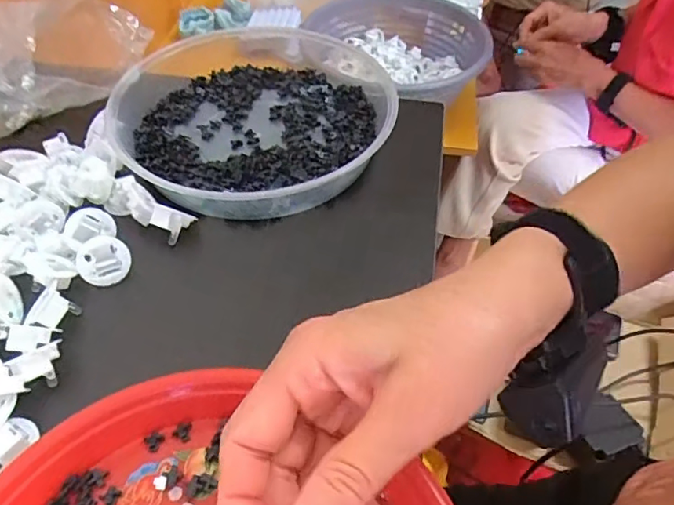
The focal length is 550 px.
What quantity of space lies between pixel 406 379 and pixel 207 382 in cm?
14.9

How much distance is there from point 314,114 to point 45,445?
0.33 metres

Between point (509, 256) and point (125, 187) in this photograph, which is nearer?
point (509, 256)

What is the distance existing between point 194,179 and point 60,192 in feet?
0.32

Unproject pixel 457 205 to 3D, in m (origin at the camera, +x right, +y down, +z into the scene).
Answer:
(0.232, -0.090, 1.062)

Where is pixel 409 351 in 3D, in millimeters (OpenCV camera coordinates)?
(25, 34, 189)

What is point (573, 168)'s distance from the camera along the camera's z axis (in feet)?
3.35

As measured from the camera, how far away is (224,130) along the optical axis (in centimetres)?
47.9

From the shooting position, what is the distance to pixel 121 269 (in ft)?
1.23

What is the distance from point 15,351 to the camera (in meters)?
0.32

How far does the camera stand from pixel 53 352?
0.32 meters

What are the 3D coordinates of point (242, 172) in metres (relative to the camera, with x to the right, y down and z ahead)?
(-0.074, -0.062, 0.430)

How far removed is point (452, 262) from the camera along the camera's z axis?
120.4cm

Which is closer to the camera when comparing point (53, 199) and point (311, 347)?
point (311, 347)

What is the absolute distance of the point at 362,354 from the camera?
193 millimetres

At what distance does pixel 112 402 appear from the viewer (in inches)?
11.40

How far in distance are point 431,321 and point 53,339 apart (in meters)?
0.25

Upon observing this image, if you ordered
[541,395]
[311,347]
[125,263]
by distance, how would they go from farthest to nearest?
[125,263] > [541,395] > [311,347]

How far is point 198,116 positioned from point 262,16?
670 millimetres

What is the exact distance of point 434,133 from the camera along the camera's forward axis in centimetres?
49.8

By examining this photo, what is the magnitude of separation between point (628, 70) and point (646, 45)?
43mm

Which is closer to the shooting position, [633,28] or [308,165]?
[308,165]

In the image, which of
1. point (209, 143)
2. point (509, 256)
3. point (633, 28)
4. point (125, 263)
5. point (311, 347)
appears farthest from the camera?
point (633, 28)
